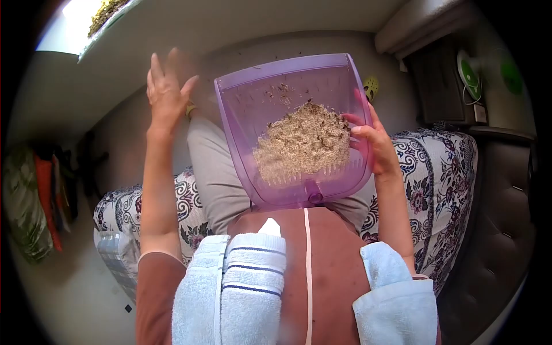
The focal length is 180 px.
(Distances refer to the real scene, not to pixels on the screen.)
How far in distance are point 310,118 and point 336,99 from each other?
64 mm

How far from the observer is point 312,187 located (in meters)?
0.34

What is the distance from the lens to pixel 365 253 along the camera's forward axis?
7.19 inches

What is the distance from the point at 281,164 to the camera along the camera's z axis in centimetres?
34.5

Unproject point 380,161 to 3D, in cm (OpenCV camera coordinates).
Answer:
(17.8, -3.4, 24.9)

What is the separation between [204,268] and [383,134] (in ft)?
1.06

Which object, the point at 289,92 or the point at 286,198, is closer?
the point at 289,92

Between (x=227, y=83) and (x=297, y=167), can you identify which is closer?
(x=227, y=83)

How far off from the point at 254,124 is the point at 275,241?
0.23 m

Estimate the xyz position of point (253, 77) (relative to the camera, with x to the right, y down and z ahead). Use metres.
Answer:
(-0.032, -0.185, 0.273)

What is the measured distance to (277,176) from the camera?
33.9 centimetres

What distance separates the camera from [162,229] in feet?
0.82

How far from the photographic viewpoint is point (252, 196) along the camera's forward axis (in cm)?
30.6

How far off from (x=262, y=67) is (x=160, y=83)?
6.95 inches

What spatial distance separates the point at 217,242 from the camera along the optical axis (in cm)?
21.6

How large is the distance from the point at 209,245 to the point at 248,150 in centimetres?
19.7

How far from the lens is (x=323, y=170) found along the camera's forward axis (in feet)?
1.11

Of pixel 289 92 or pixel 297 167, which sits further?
pixel 297 167

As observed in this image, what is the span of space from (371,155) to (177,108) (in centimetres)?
32.2

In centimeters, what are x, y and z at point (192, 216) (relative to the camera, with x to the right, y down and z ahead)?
(-26.1, 11.5, 53.6)

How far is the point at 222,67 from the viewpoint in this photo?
79.0 cm
